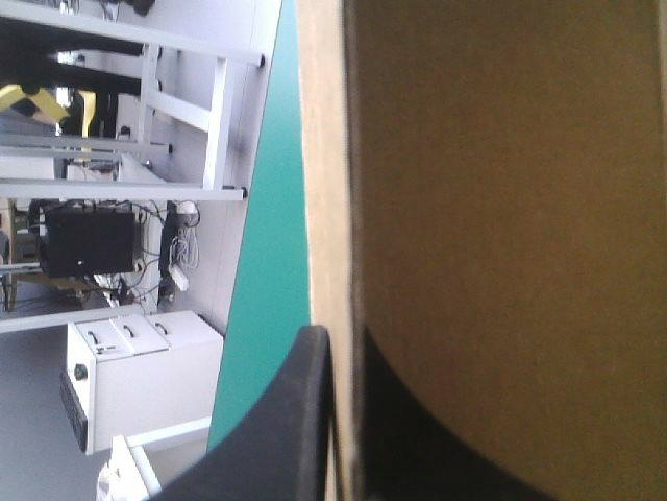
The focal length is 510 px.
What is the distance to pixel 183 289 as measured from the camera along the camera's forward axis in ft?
8.417

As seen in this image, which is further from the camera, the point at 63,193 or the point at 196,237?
the point at 196,237

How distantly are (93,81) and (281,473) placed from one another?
2.690 m

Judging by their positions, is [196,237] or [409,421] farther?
[196,237]

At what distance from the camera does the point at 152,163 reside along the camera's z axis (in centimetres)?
283.9

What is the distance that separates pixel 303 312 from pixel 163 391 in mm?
1790

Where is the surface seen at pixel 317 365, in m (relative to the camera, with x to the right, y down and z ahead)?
(-0.002, 0.026, 0.095)

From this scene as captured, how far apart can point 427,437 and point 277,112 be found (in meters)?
0.466

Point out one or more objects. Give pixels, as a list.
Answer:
- box (500,209)

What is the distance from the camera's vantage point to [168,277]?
2581 mm

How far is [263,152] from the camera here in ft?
1.754

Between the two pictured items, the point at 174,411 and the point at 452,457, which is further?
the point at 174,411

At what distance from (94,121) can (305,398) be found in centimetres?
314.1

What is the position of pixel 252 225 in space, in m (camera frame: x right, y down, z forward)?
(-0.083, 0.001, 0.555)

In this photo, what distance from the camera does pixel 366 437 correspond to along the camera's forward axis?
0.073 metres

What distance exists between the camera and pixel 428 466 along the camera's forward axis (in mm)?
65

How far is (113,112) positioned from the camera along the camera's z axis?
290.9cm

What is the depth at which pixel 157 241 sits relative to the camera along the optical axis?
98.27 inches
